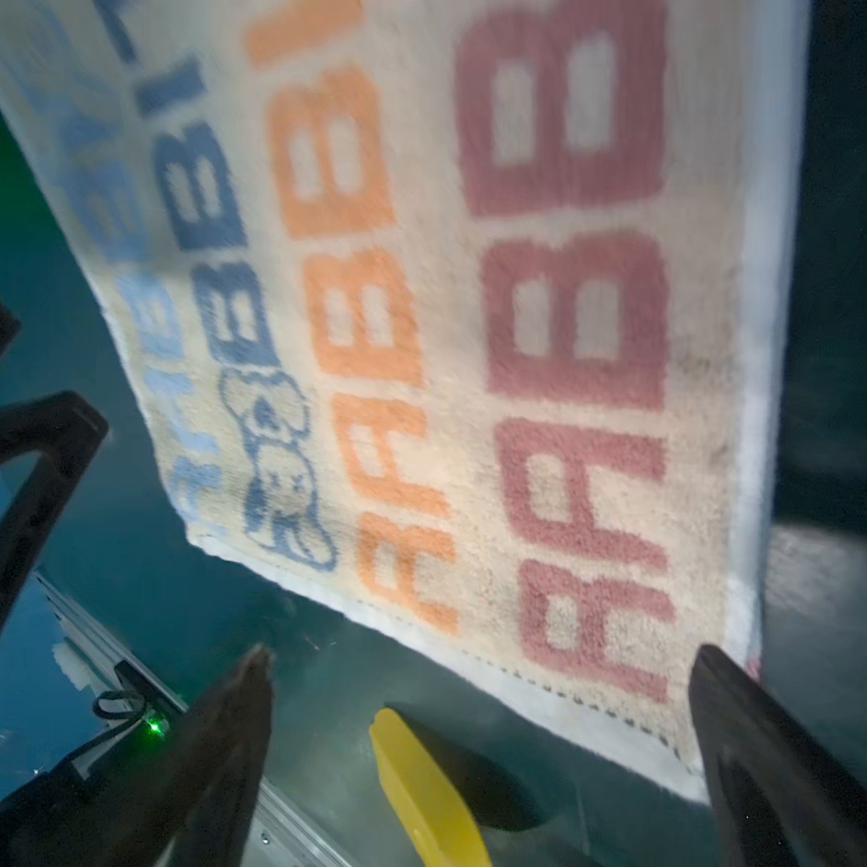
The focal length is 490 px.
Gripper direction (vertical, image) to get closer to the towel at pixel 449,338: up.
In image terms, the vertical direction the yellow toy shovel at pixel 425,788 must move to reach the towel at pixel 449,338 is up.
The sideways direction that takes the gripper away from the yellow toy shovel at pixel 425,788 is right.
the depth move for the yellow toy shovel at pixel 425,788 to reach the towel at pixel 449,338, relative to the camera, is closer
